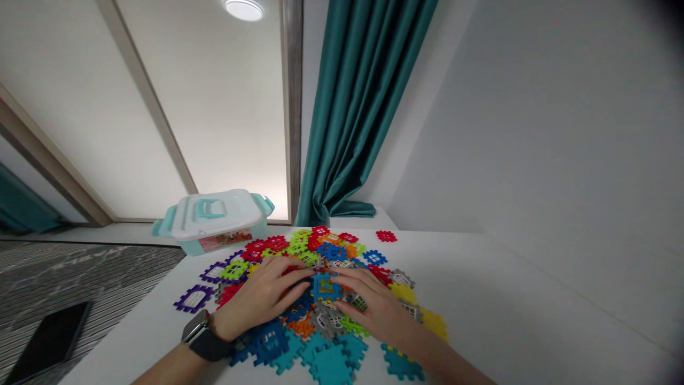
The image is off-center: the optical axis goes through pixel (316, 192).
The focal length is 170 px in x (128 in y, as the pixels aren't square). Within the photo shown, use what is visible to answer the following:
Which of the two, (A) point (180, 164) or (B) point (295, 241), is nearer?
(B) point (295, 241)

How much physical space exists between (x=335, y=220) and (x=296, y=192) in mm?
380

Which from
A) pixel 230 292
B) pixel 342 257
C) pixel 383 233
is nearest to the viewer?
pixel 230 292

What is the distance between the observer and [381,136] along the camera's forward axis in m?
0.791

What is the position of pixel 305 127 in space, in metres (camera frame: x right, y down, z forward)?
(-0.062, -0.480, 0.934)

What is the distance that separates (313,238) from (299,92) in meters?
0.880

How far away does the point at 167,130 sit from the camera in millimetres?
1005

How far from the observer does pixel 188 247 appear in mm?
402

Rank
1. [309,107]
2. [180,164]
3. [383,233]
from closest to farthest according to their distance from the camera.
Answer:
[383,233] < [309,107] < [180,164]

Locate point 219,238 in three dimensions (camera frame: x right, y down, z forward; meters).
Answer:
(-0.247, 0.159, 0.427)

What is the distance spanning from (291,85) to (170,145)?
35.88 inches

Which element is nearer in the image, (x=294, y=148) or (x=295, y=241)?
(x=295, y=241)

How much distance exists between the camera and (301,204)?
1.080 meters

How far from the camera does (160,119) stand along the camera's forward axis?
3.114 ft

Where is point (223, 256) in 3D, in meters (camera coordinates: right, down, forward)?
(-0.236, 0.218, 0.425)

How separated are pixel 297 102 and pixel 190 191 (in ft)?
3.865

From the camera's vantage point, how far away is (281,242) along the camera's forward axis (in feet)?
1.550

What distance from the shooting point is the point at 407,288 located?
353 millimetres

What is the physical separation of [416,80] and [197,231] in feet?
4.124

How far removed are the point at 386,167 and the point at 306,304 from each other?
3.421 ft

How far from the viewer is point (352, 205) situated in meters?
1.189

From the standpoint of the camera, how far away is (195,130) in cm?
104.3

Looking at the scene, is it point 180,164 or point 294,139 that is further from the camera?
point 180,164
